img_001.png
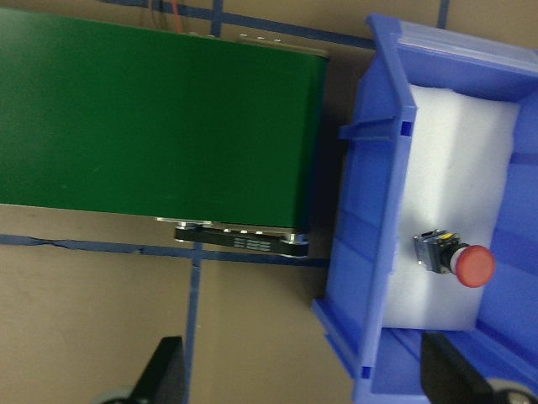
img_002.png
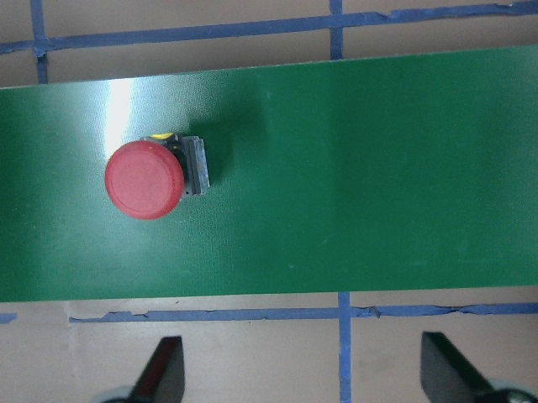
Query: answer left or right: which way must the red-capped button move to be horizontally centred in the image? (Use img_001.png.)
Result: left
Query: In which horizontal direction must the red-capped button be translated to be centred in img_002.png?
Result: right
